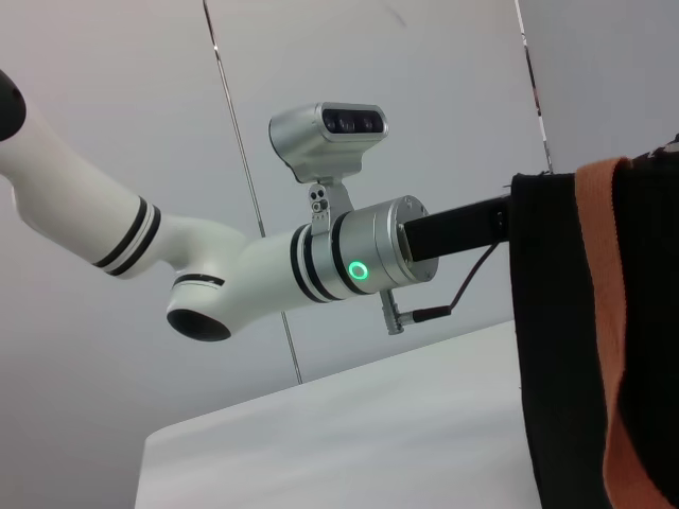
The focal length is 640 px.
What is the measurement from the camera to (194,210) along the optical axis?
79.7 cm

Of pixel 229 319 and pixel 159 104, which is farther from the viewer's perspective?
pixel 159 104

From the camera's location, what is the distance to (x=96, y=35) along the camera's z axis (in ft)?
2.505

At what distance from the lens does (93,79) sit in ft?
2.512

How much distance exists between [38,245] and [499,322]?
0.596m

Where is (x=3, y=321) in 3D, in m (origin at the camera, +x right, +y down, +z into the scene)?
(-0.400, 0.077, 0.758)

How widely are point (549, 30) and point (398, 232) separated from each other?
558mm

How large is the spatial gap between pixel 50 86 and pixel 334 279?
0.509 meters

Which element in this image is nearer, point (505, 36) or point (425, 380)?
point (425, 380)

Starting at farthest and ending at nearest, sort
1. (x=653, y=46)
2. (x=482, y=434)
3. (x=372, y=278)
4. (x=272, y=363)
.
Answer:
(x=272, y=363) > (x=653, y=46) > (x=482, y=434) > (x=372, y=278)

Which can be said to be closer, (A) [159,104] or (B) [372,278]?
(B) [372,278]

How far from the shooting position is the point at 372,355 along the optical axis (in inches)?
33.75

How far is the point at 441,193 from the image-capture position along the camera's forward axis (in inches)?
34.07

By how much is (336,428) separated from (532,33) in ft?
1.905

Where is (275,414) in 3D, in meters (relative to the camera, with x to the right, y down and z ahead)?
(-0.079, 0.176, 0.716)

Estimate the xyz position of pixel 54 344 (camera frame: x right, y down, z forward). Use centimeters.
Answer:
(-34.7, 10.5, 77.0)

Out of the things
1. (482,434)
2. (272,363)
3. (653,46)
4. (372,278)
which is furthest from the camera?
(272,363)

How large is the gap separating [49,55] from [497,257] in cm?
61.5

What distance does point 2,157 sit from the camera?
1.388 feet

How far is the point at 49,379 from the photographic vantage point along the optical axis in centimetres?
77.1

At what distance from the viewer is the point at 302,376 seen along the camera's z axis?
83.5 cm

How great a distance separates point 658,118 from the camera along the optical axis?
27.89 inches

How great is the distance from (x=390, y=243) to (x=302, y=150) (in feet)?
0.293
